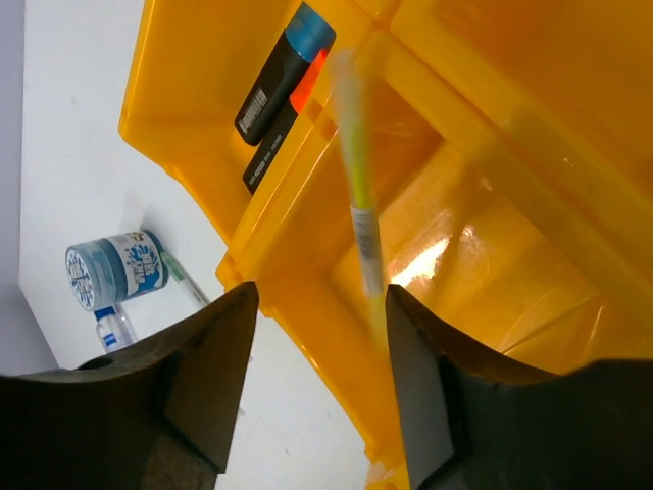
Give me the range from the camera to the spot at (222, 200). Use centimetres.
26.4 centimetres.
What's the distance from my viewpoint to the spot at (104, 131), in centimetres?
41.9 centimetres.
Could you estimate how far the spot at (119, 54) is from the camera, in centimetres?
36.4 centimetres.
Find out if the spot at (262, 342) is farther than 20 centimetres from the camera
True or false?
True.
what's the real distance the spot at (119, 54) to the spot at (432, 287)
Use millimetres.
351 millimetres.
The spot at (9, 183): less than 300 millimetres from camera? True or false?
False.
